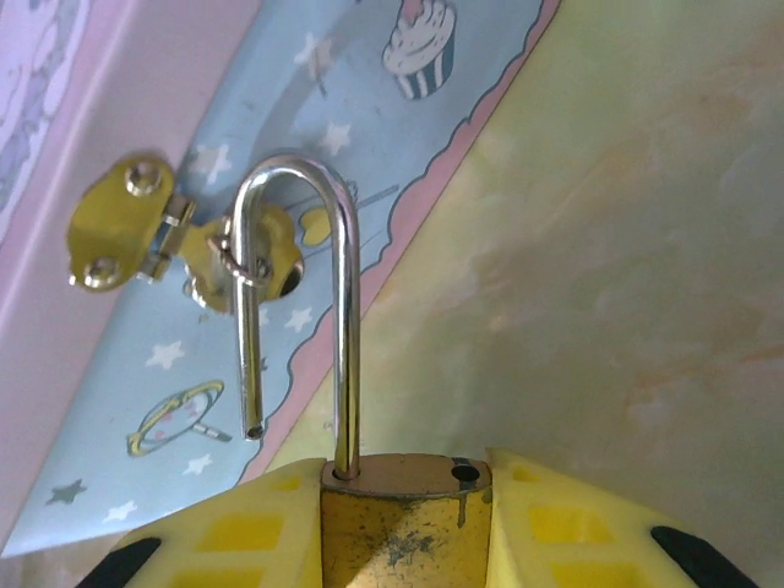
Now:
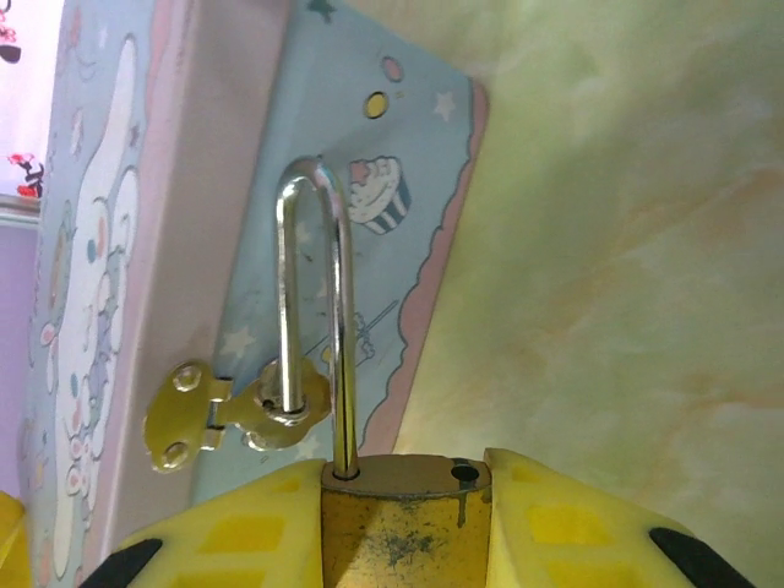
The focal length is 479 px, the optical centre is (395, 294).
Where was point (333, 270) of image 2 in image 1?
moved
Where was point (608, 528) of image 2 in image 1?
on the gripper
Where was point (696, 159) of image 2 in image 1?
out of view
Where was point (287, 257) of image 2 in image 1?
moved
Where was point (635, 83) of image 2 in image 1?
out of view
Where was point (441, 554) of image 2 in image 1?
moved
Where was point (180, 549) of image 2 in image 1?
on the gripper
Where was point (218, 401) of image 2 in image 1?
moved
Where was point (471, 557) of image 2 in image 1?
moved
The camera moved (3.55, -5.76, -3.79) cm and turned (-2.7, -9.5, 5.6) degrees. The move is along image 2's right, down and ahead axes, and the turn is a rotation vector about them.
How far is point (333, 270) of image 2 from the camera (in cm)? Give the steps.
Match in image 1: it moved, so can't triangulate
Depth by eye ≈ 8.2 cm
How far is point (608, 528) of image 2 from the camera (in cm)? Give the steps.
Match in image 1: it moves with the camera, so can't triangulate
Depth by eye ≈ 6.4 cm
